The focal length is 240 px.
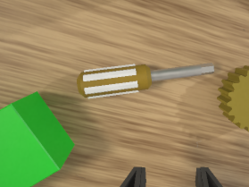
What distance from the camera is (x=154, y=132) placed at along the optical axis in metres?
0.189

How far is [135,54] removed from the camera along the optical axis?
0.583 ft

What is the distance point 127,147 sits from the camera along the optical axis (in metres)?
0.192

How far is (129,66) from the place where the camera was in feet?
0.550

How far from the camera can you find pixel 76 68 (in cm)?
18.1

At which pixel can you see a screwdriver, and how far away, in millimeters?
[131, 78], 162 millimeters

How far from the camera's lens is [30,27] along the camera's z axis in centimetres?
17.7

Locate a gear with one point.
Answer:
(246, 95)

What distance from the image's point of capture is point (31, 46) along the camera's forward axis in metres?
0.180
